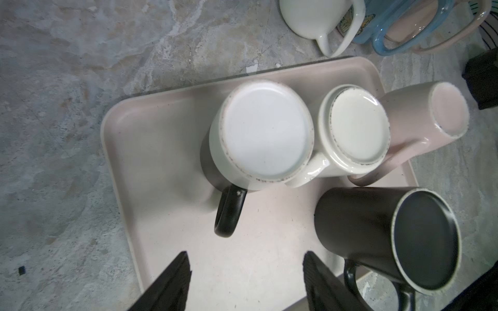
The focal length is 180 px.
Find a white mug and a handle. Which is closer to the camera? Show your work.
White mug: at (312, 17), depth ~ 22.9 cm
Handle: at (234, 193), depth ~ 14.3 cm
Compare the depths: 14.3 < 22.9
Closer: handle
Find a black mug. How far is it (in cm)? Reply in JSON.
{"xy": [393, 231], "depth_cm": 13.7}
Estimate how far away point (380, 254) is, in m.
0.15
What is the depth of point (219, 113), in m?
0.11
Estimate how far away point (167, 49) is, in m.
0.21
